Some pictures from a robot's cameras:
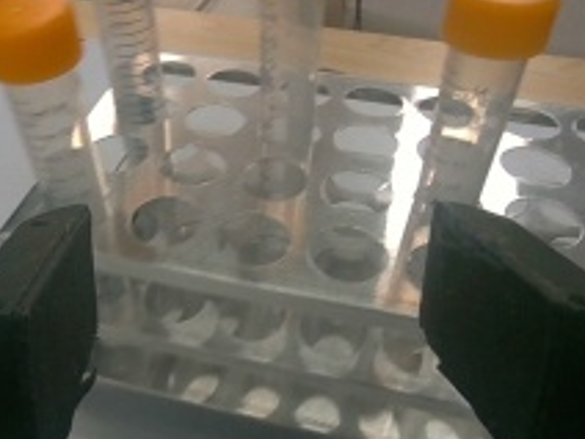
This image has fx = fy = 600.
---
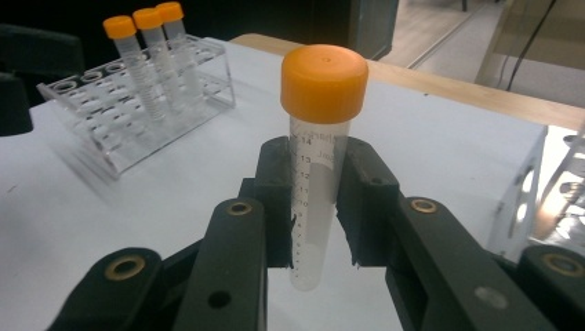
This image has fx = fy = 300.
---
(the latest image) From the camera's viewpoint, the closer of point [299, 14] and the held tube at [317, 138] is the held tube at [317, 138].
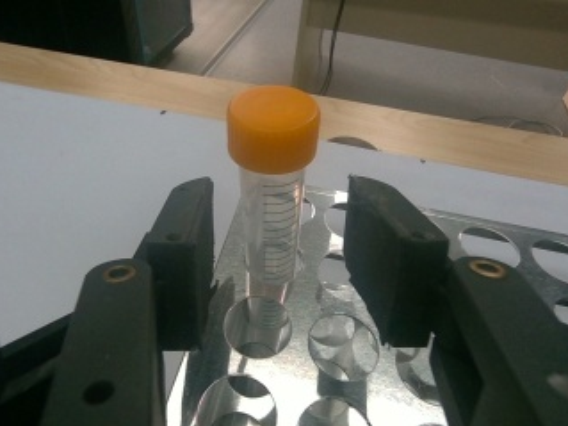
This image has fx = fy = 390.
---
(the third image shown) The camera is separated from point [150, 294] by 6.6 centimeters.
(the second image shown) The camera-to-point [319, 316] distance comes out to 17.9 centimeters.
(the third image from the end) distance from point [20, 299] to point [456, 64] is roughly 10.2 centimeters
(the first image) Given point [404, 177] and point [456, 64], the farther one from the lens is point [404, 177].
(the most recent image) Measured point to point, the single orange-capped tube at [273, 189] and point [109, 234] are 15.7 centimeters apart.
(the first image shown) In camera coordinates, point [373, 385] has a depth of 15.3 centimeters.
